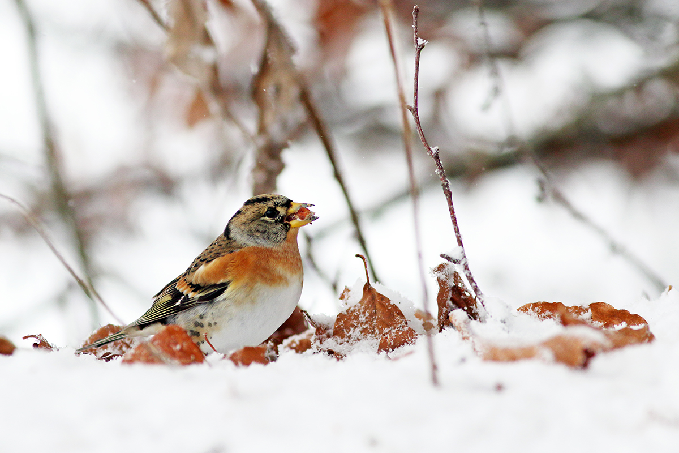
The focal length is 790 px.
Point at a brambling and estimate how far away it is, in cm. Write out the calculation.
Position in the image: (234, 281)
Endpoints: (77, 350), (313, 214)
Size in pixels = sqrt((313 - 77)**2 + (350 - 214)**2) = 272 px
Physical size ~ 14.3 cm
Depth = focal length * physical size / size in pixels = 790 * 14.3 / 272 = 41.5 cm
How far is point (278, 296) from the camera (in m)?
0.395
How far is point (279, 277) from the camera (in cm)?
40.8
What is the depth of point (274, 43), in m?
0.449
